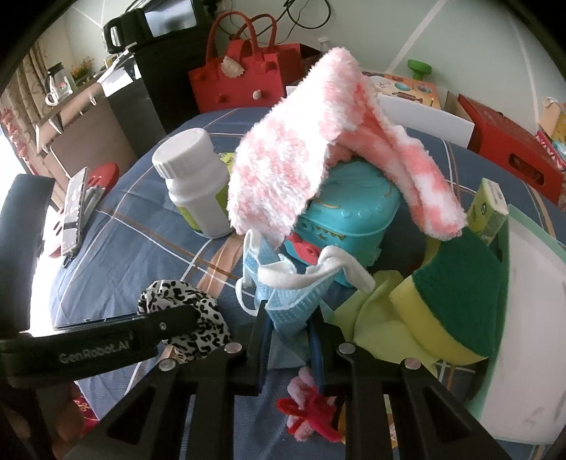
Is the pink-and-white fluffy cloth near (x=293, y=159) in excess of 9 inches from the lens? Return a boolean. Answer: False
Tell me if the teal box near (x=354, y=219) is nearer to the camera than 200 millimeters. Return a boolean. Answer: True
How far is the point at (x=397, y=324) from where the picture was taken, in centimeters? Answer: ~11.1 centimeters.
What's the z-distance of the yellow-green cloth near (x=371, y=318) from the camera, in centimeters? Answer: ~12.6 centimeters.
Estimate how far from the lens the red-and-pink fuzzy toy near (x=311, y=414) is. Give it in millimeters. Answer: ~97 millimeters.
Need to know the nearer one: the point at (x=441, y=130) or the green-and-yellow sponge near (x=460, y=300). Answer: The green-and-yellow sponge near (x=460, y=300).
